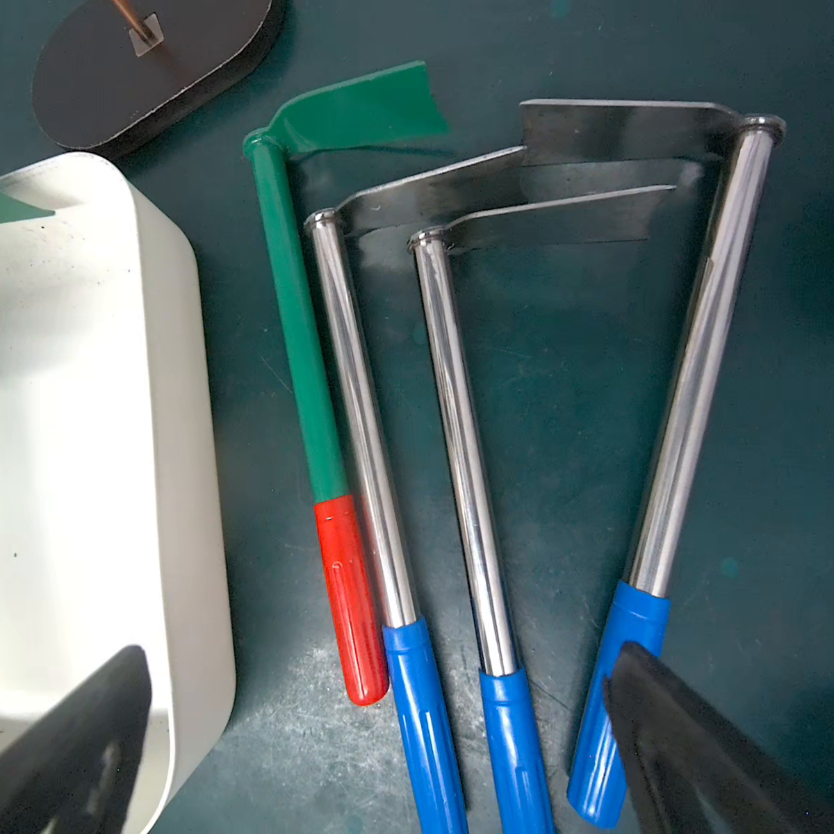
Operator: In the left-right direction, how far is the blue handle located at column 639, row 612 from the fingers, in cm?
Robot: 13 cm right.
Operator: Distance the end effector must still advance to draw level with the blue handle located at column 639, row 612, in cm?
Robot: 11 cm.
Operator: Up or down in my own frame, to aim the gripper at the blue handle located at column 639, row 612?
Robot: Down.
